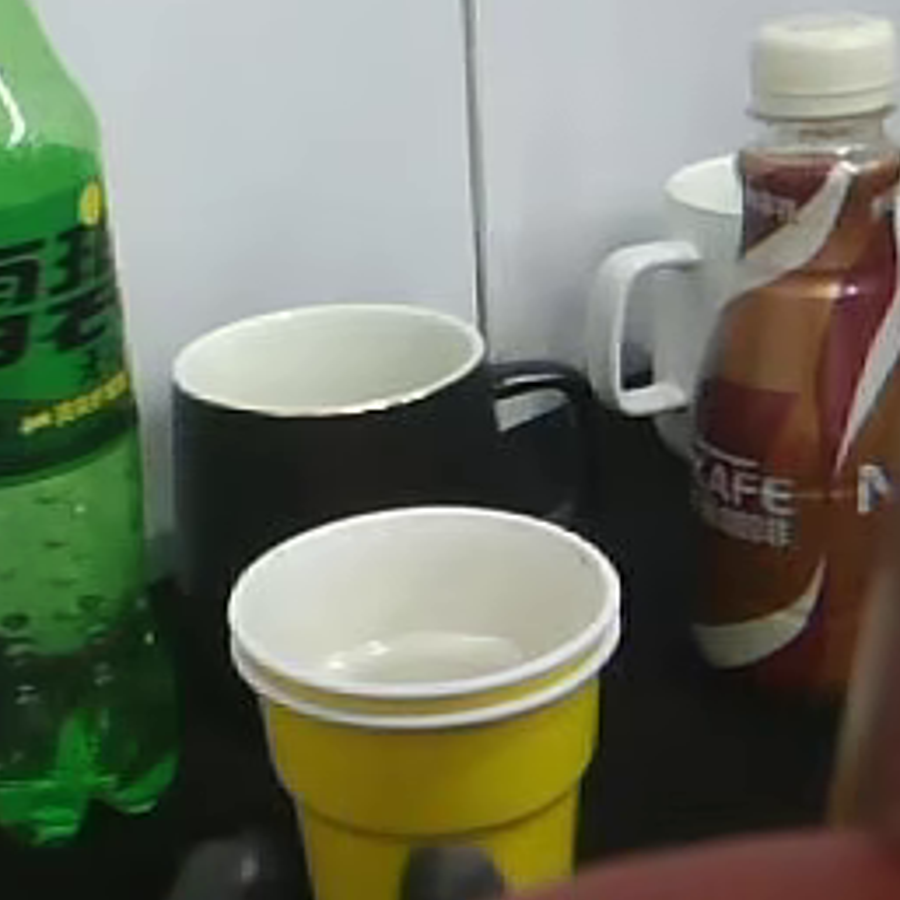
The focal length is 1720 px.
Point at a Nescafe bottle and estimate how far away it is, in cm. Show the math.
Position in the image: (814, 348)
Opposite edges: (758, 679), (866, 19)
Size in the image = sqrt((866 - 758)^2 + (679 - 19)^2) = 669 px
Actual size: about 15.8 cm
Depth = focal length * actual size / size in the image = 1720 * 15.8 / 669 = 40.6 cm
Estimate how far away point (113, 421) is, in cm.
37.4
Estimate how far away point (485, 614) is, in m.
0.356
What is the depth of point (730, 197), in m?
0.603
